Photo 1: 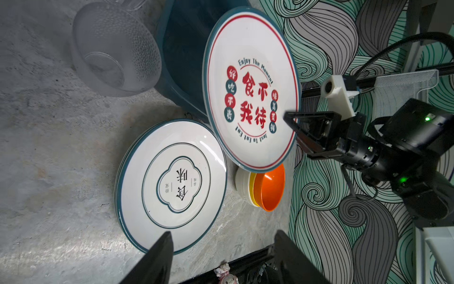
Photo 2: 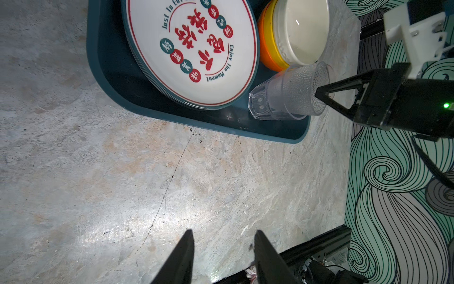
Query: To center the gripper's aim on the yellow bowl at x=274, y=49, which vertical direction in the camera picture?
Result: To point right at the yellow bowl at x=274, y=49, the image-frame shift for the gripper is up.
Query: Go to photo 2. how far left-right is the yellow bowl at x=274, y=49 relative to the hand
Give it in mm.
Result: With respect to the gripper tips, the lateral displacement of the yellow bowl at x=274, y=49 is 87 mm right.
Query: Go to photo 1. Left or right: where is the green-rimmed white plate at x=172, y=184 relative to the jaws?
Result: Horizontally, the green-rimmed white plate at x=172, y=184 is offset from the gripper to the left.
